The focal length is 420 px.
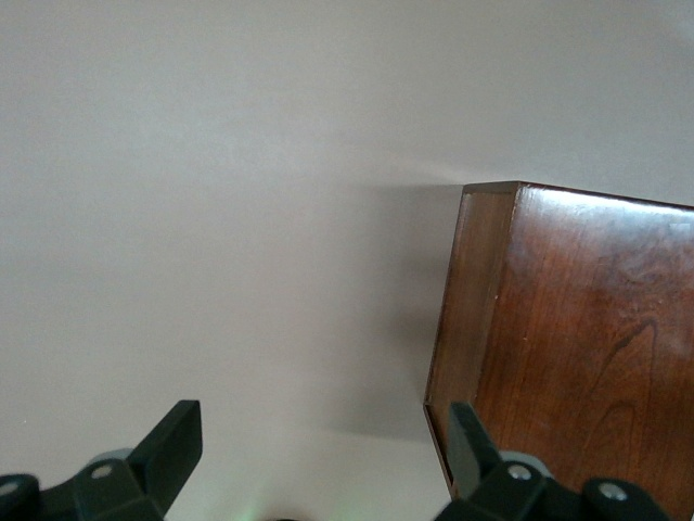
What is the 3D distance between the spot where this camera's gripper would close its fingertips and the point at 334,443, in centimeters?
56.1

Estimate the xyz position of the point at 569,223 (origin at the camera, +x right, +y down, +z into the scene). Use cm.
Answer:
(21.1, -4.0, 40.1)

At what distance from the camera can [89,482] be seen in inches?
4.00

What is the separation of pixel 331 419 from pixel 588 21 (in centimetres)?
68.5

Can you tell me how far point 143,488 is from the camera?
9.0 centimetres

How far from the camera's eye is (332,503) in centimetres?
69.6

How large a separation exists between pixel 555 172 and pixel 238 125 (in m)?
0.459

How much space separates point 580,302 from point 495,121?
0.979 ft

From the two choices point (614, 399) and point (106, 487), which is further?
point (614, 399)

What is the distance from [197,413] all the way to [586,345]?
398 mm

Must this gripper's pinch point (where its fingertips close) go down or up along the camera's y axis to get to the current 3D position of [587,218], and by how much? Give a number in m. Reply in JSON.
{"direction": "up", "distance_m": 0.107}

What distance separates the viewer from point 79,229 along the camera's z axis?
0.625 m

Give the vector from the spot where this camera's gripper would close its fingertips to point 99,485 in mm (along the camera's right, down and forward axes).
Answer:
(-50, -10, -65)

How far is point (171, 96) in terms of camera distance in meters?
0.591

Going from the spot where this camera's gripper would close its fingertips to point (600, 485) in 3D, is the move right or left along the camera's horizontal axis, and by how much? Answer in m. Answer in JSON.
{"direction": "right", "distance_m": 0.070}

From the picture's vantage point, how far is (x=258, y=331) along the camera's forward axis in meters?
0.648

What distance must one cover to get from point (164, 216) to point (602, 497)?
63.5 centimetres

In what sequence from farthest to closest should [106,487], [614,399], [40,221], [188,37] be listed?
[40,221], [188,37], [614,399], [106,487]

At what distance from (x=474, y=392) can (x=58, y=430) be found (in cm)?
66.8

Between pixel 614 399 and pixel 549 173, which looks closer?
pixel 614 399

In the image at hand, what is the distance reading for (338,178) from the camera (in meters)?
0.607

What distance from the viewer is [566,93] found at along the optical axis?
581mm

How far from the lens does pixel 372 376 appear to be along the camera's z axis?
65.6cm

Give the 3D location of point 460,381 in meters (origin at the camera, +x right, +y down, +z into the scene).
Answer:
(0.129, 0.136, 0.491)

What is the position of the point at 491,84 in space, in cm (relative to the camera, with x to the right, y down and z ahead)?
(19.7, -25.2, 58.1)

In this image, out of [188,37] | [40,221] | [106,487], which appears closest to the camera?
[106,487]
